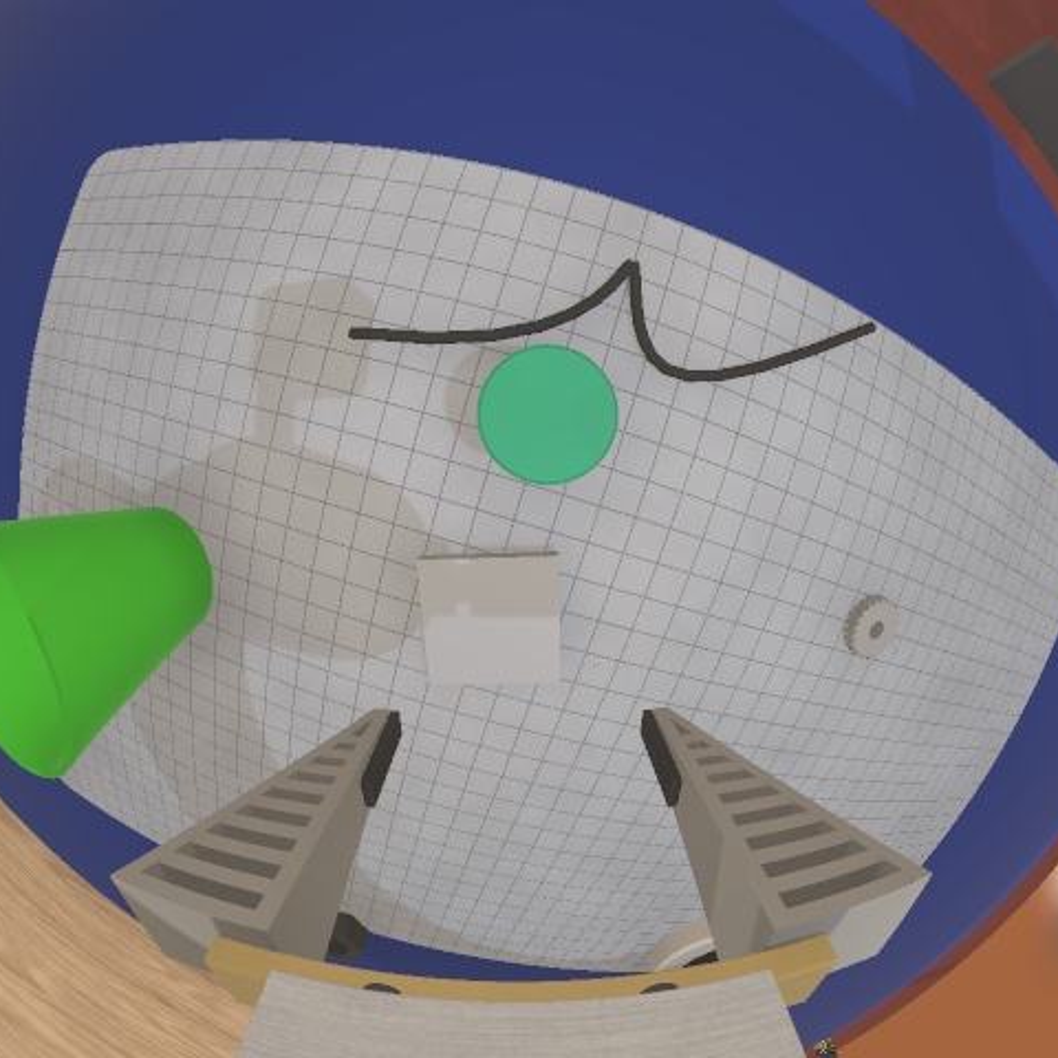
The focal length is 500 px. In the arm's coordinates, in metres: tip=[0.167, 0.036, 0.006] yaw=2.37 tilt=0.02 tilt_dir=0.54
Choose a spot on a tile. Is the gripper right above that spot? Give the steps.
Tile: at (490, 618)
Spot straight below the gripper: (521, 617)
Offset right in the image ≈ -0.013 m
Offset up in the image ≈ -0.001 m
Image right, in the arm's axes = (cos(yaw), sin(yaw)) = (cos(2.37), sin(2.37)) = (-0.717, 0.697)
Image up, in the arm's axes = (-sin(yaw), cos(yaw)) = (-0.697, -0.717)
Move = offset right × image right + offset up × image up = -0.013 × (-0.717, 0.697) + (-0.001) × (-0.697, -0.717) = (0.010, -0.008) m
Goal = tip + move = (0.167, 0.036) + (0.010, -0.008) = (0.177, 0.028) m
Length of the move = √(0.010² + (-0.008)²) = 0.013 m
Lined up (within 0.02 m)? 0.013 < 0.02, so yes
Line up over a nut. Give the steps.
Nut: at (349, 935)
Spot straight below the gripper: (521, 617)
Offset right in the image ≈ -0.112 m
Offset up in the image ≈ -0.232 m
Image right, in the arm's axes = (cos(yaw), sin(yaw)) = (cos(2.37), sin(2.37)) = (-0.717, 0.697)
Image up, in the arm's axes = (-sin(yaw), cos(yaw)) = (-0.697, -0.717)
Move = offset right × image right + offset up × image up = -0.112 × (-0.717, 0.697) + (-0.232) × (-0.697, -0.717) = (0.242, 0.088) m
Goal = tip + move = (0.167, 0.036) + (0.242, 0.088) = (0.409, 0.124) m
Length of the move = √(0.242² + 0.088²) = 0.258 m
Lined up already (within 0.02 m)? 0.258 ≥ 0.02, so no
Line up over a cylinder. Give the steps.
Cylinder: at (547, 415)
Spot straight below the gripper: (521, 617)
Offset right in the image ≈ 0.008 m
Offset up in the image ≈ 0.078 m
Image right, in the arm's axes = (cos(yaw), sin(yaw)) = (cos(2.37), sin(2.37)) = (-0.717, 0.697)
Image up, in the arm's axes = (-sin(yaw), cos(yaw)) = (-0.697, -0.717)
Move = offset right × image right + offset up × image up = 0.008 × (-0.717, 0.697) + 0.078 × (-0.697, -0.717) = (-0.060, -0.050) m
Goal = tip + move = (0.167, 0.036) + (-0.060, -0.050) = (0.107, -0.014) m
Length of the move = √((-0.060)² + (-0.050)²) = 0.078 m
Lined up already (within 0.02 m)? 0.078 ≥ 0.02, so no
